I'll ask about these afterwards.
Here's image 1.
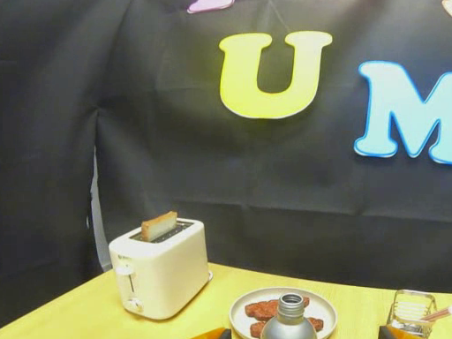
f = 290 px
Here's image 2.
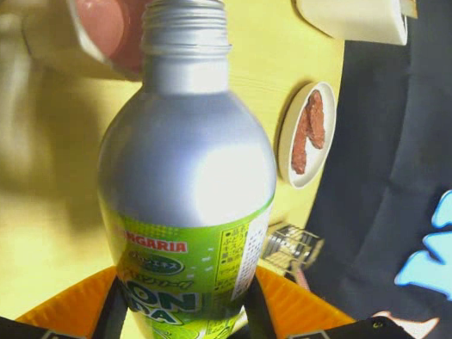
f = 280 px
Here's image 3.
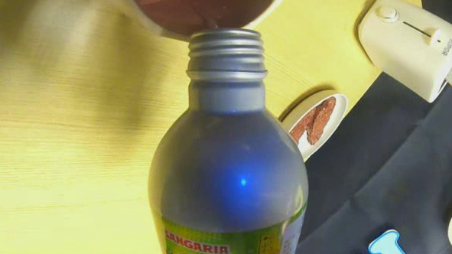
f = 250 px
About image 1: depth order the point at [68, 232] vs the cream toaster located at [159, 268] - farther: the point at [68, 232]
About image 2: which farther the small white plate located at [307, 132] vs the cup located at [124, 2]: the small white plate
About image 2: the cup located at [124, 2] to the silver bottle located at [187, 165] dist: 20.8cm
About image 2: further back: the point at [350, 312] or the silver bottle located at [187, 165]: the point at [350, 312]
